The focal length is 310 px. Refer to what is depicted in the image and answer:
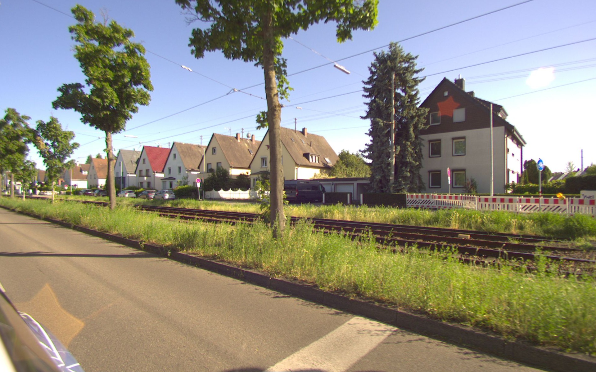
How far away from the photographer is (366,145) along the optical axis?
94.0ft

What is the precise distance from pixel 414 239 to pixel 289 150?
3204cm

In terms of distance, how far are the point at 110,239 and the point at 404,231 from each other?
988 centimetres

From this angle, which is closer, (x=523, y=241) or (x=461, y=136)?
(x=523, y=241)

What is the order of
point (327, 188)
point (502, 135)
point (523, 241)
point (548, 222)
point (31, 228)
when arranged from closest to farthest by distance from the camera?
point (523, 241)
point (548, 222)
point (31, 228)
point (502, 135)
point (327, 188)

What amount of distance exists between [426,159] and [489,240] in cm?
2077

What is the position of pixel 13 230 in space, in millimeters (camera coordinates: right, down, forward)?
(-10395, 1631, 11493)

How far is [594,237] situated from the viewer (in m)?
8.67

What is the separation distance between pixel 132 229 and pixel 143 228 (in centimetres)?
36

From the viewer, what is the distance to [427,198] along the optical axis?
74.4 ft

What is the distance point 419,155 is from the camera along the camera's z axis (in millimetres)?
25797

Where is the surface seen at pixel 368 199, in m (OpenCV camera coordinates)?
(6.43, 1.23, 26.32)

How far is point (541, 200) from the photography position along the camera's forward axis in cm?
1629

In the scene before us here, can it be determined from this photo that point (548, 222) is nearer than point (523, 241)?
No

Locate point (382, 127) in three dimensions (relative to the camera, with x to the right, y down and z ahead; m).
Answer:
(7.60, -4.72, 26.28)

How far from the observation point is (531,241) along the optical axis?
344 inches

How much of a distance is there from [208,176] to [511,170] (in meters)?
40.6

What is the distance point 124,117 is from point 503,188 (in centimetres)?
2697

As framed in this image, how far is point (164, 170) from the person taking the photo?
207 feet

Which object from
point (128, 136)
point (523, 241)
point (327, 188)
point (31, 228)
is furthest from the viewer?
point (128, 136)

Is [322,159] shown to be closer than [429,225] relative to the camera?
No

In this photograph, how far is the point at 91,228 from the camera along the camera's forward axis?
1087 cm

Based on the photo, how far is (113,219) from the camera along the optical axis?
1092 centimetres
